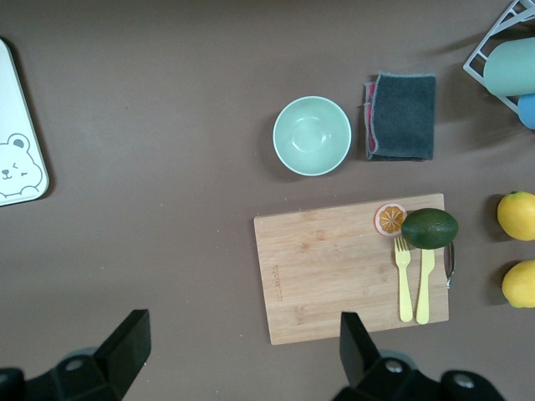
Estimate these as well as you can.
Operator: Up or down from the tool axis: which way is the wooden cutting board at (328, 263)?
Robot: For pointing at the wooden cutting board at (328, 263), the required vertical shift in the end effector's frame is down.
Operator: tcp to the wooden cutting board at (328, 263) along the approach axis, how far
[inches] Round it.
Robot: The forward distance from the fingertips along the gripper's pointing direction to the wooden cutting board at (328, 263) is 15 in.
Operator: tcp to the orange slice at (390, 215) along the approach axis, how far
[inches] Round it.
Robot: The forward distance from the fingertips along the gripper's pointing direction to the orange slice at (390, 215) is 15 in.
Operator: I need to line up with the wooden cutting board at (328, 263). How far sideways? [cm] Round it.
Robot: For the fingers to line up with the wooden cutting board at (328, 263), the hand should shift 12 cm right.
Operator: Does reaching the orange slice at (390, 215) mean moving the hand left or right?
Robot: Compared with the jaws, the orange slice at (390, 215) is off to the right.
